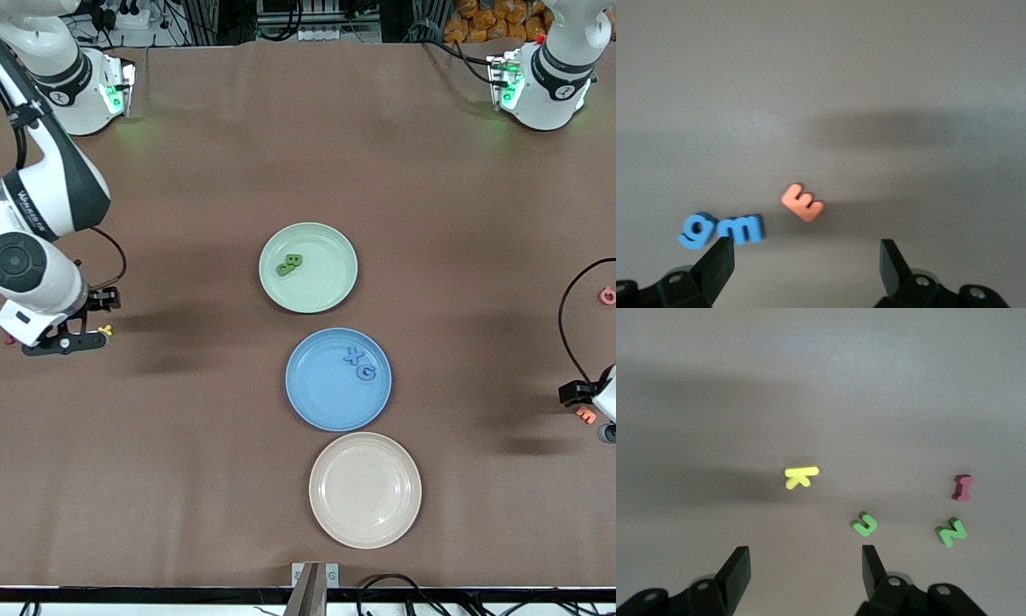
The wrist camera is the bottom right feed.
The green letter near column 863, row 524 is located 0.14m from the end effector's fingertips.
